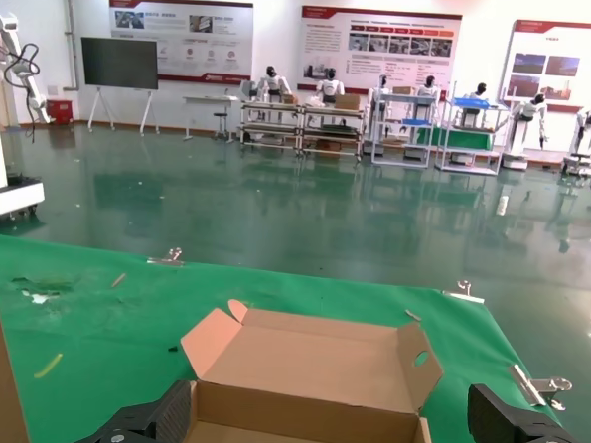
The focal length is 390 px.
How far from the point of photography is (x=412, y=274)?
224.7 cm

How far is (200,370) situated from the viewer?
0.42 m

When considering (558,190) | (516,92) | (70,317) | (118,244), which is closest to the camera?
(70,317)

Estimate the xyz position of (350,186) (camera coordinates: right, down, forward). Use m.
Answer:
(0.540, -0.347, 3.841)

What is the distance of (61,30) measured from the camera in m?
5.20

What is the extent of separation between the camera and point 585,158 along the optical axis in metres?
4.57

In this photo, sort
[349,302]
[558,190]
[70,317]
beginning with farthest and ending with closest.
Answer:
[558,190] → [349,302] → [70,317]

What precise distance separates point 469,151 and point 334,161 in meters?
1.64

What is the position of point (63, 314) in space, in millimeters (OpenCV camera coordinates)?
(-342, 137, 575)

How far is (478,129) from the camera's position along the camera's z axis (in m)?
4.56

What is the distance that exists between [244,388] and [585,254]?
3.05 meters

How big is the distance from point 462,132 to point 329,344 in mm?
4662

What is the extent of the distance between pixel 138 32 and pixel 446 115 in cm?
416.8

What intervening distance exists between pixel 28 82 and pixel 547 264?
3483 millimetres

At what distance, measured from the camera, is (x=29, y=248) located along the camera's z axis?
0.79 meters

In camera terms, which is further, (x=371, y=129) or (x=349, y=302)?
(x=371, y=129)

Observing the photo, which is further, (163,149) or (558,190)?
(163,149)

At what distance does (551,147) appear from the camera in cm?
486.5

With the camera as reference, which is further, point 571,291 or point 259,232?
point 259,232

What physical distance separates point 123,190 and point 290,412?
342.3 cm

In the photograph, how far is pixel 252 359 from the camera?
48.6 centimetres

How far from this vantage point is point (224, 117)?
5.34 meters

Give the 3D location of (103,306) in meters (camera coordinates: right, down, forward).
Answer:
(-0.296, 0.131, 0.604)
